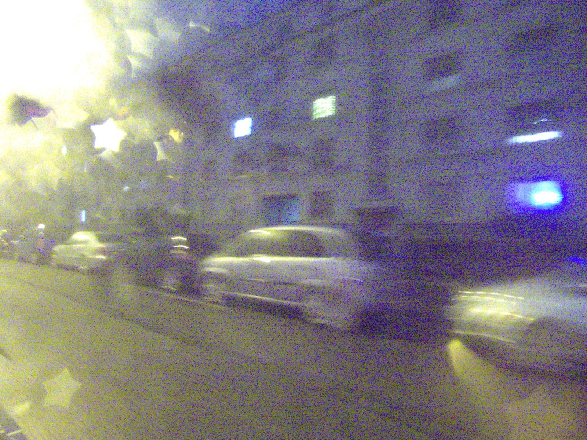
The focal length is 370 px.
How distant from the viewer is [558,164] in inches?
588

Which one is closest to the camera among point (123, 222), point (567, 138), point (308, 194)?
point (567, 138)

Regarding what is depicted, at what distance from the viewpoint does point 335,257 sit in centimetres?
557

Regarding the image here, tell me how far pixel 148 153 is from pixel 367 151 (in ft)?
74.9

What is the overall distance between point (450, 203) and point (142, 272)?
14036mm

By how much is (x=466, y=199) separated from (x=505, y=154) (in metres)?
2.33

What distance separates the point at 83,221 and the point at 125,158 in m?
12.6

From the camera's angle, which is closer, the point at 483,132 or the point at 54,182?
the point at 483,132

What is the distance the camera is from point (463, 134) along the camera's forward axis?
17.1m

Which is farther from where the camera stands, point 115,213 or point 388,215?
point 115,213

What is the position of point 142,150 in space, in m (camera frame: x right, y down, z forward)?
(-15.45, -6.94, 36.66)

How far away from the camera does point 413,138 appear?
60.8ft

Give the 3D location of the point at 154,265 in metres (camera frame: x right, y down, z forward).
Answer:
(-3.48, 1.12, 9.01)

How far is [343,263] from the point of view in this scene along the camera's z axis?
5482mm

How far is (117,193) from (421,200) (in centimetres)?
3185

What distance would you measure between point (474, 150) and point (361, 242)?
540 inches

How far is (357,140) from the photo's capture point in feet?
67.7

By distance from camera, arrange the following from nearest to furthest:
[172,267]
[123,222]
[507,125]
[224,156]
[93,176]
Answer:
[172,267], [507,125], [224,156], [123,222], [93,176]

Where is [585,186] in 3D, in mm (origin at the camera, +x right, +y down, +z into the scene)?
(10996, -1246, 14392)

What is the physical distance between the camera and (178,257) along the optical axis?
8413 mm

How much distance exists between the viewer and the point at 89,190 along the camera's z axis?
4250cm

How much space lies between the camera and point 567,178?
14760mm

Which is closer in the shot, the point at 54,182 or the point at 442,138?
the point at 442,138
